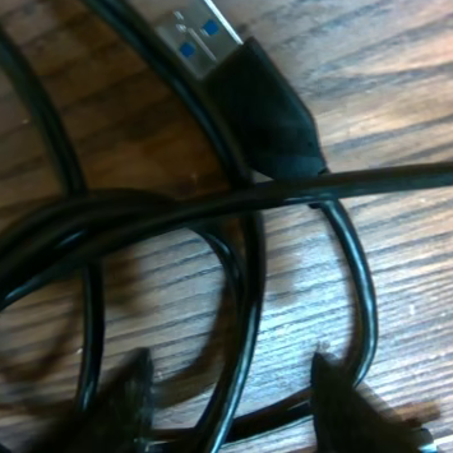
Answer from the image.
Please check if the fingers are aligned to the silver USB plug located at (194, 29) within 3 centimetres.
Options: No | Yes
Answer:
No
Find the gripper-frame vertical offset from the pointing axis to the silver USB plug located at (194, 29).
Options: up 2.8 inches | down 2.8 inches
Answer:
up 2.8 inches
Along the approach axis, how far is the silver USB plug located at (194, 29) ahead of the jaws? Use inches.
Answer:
0.7 inches
